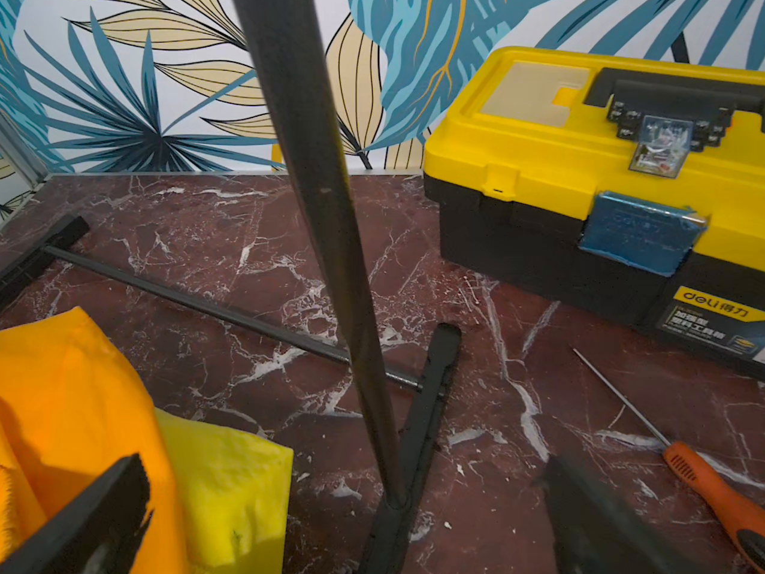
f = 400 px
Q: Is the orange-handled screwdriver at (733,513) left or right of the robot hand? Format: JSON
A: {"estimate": "right"}
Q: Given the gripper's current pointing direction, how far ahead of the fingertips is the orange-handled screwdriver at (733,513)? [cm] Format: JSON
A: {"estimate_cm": 11.0}
